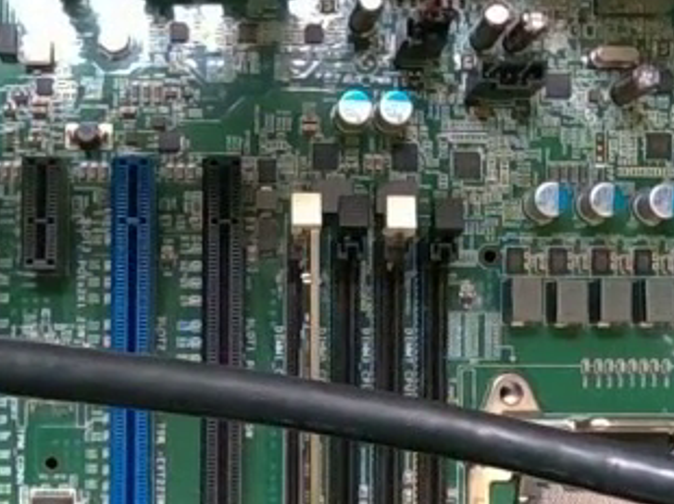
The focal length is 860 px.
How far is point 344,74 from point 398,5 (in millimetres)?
21

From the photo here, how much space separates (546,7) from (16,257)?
5.50 inches

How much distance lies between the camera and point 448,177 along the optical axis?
211 millimetres

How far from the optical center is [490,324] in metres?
0.207

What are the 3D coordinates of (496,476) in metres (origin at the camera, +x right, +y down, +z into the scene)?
(0.037, 0.053, 0.200)

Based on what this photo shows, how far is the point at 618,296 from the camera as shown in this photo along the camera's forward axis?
0.206 m

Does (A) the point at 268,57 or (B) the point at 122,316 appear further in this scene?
(A) the point at 268,57

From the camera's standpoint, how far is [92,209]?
19.9cm

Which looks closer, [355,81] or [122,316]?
[122,316]

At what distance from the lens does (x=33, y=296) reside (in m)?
0.195

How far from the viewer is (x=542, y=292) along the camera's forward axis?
0.676 ft

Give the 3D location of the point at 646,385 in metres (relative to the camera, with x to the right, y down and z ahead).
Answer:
(0.073, 0.032, 0.209)

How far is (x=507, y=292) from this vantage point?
206 mm

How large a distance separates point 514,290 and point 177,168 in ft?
0.274

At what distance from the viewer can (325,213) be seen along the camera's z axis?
20.2 centimetres

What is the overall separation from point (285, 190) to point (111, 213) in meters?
0.041

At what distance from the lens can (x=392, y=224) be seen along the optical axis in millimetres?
186

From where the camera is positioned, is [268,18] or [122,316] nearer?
[122,316]

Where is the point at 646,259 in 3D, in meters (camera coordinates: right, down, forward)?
(0.073, 0.002, 0.213)

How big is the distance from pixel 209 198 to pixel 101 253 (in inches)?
1.13
